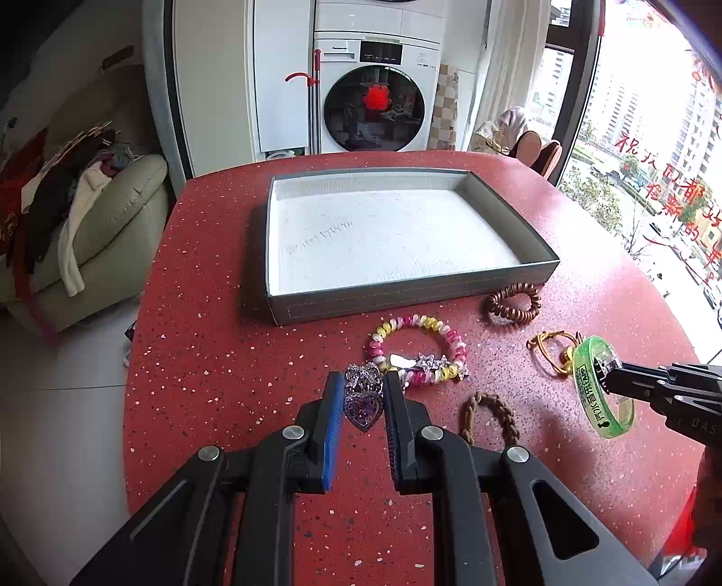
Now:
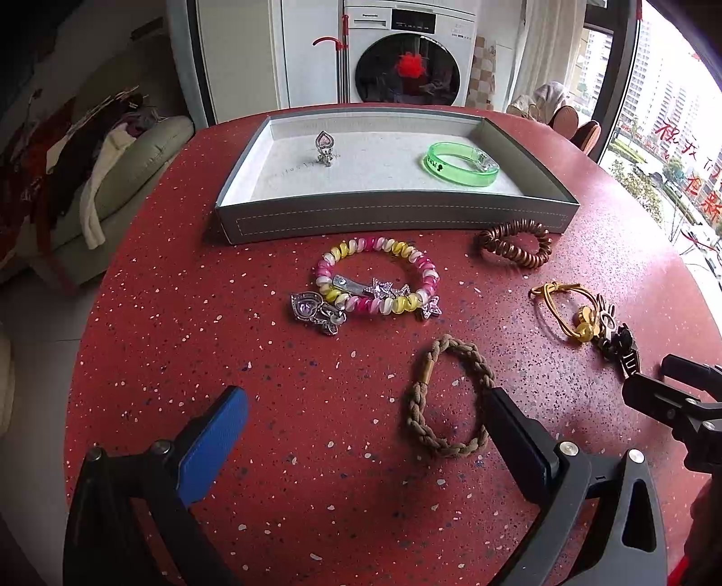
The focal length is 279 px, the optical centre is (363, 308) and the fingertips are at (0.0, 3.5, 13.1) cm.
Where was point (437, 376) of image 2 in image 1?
[476, 421]
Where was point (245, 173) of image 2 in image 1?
[272, 249]
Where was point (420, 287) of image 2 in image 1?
[455, 357]
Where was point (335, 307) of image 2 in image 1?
[393, 380]
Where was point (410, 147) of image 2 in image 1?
[411, 209]
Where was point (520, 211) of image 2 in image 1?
[515, 276]
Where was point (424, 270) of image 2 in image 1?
[454, 341]
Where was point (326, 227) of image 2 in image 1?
[366, 307]
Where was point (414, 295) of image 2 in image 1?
[454, 365]
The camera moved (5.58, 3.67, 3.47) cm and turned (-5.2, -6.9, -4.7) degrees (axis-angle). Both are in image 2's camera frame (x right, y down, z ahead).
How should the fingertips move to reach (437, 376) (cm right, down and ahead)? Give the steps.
Match in image 1: (476, 421)
Lens distortion: too large to triangulate
Estimated depth ~ 13.6 cm
Right of the camera ~ 3.8 cm
Down from the camera ~ 3.5 cm
Offset = (right, down, depth) - fingertips = (3.8, 3.5, 13.6) - (0.0, 3.5, 13.1) = (3.8, 0.0, 0.5) cm
Between the fingers? maybe
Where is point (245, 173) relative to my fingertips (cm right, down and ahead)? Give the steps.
Match in image 1: (272, 249)
Lens distortion: too large to triangulate
Estimated depth ~ 21.0 cm
Right of the camera ~ -10.5 cm
Down from the camera ~ -11.9 cm
Offset = (right, down, depth) - fingertips = (-10.5, -11.9, 21.0) - (0.0, 3.5, 13.1) = (-10.5, -15.4, 7.9) cm
Between the fingers? no
